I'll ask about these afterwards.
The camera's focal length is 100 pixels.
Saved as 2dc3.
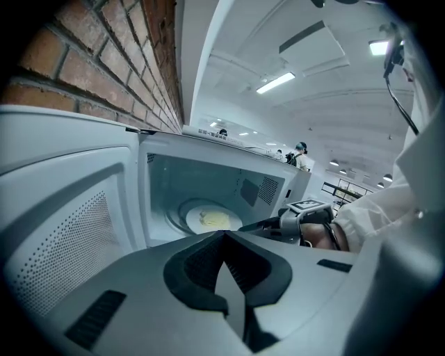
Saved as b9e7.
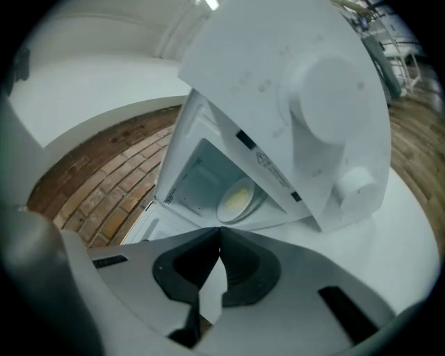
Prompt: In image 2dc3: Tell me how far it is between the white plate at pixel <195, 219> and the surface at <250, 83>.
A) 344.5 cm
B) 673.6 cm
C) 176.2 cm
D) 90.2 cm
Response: A

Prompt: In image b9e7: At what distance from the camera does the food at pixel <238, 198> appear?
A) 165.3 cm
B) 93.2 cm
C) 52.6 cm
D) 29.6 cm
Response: D

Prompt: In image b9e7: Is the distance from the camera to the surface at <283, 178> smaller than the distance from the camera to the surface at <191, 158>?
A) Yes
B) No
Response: A

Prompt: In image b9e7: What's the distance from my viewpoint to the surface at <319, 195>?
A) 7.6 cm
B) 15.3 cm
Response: A

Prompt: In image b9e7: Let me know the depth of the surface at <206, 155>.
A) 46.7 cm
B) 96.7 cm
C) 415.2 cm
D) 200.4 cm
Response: A

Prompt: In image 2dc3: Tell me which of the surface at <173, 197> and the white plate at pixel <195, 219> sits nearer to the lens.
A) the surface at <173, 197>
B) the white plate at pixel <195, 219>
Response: B

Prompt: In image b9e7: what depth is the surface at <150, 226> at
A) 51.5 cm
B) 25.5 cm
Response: B

